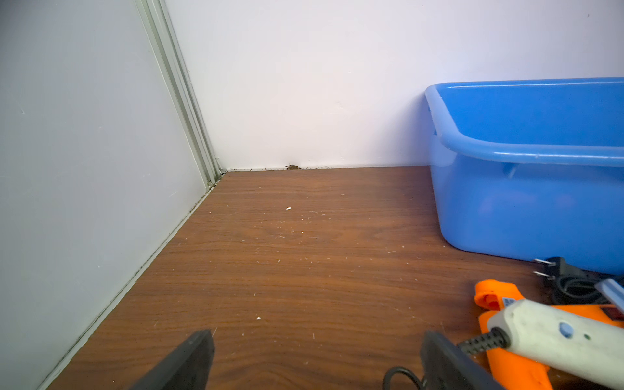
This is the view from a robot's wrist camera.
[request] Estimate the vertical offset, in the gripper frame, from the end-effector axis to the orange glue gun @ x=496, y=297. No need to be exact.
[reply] Move 6 cm down.
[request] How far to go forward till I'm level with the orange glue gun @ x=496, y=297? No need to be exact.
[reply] That'd be 8 cm.
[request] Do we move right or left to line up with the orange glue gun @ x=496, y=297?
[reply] Hmm, right.
